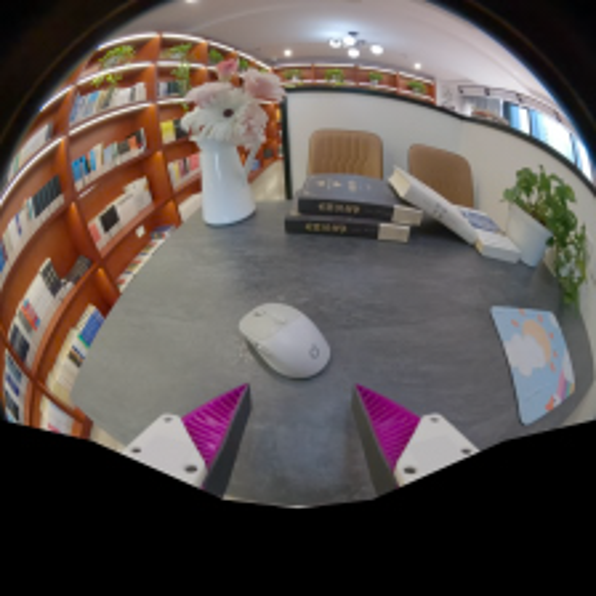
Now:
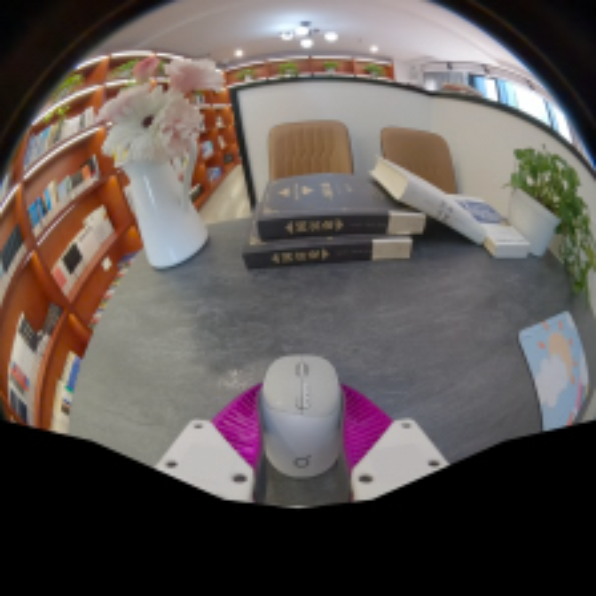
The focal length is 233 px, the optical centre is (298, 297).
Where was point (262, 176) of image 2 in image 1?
[300, 172]
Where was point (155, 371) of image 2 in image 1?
[205, 286]
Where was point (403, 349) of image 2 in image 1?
[389, 292]
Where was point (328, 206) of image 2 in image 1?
[351, 196]
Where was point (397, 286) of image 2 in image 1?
[393, 256]
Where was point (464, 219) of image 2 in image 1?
[457, 220]
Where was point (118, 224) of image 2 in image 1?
[157, 197]
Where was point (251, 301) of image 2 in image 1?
[286, 251]
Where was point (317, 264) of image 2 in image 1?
[338, 236]
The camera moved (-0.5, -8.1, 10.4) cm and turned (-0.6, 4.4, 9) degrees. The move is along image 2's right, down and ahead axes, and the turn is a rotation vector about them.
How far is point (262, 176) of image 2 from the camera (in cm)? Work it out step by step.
Match in image 1: (300, 172)
Lens distortion: too large to triangulate
Estimated depth ≈ 120.7 cm
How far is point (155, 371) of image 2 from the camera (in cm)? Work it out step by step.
Match in image 1: (205, 286)
Lens distortion: too large to triangulate
Estimated depth ≈ 21.9 cm
